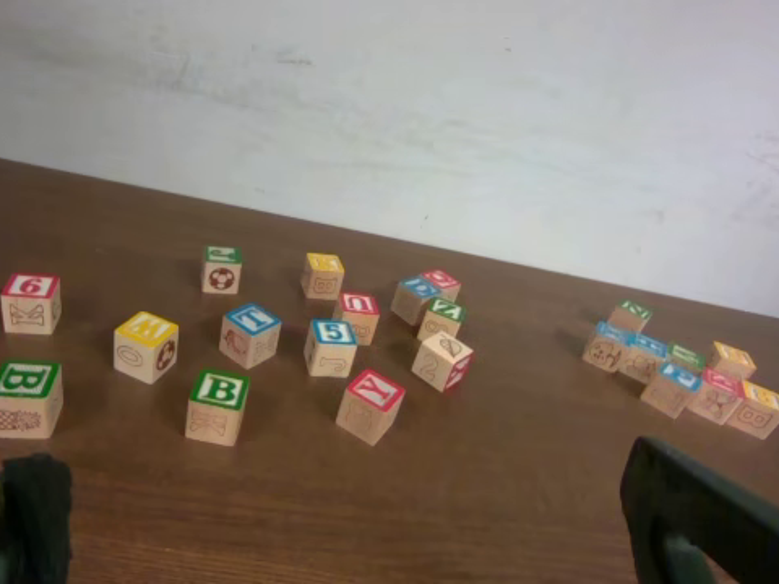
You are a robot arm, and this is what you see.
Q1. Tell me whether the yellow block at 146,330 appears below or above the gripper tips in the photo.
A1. Above.

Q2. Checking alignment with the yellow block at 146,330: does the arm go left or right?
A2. Left.

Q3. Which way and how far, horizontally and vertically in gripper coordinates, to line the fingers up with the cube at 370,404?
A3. 25mm right, 135mm down.

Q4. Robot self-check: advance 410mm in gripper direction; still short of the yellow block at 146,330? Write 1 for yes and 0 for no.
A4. 0

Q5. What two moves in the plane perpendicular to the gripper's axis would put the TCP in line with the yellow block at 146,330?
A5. 119mm left, 99mm down.

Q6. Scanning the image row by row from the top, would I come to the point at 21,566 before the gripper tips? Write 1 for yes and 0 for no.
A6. 0.

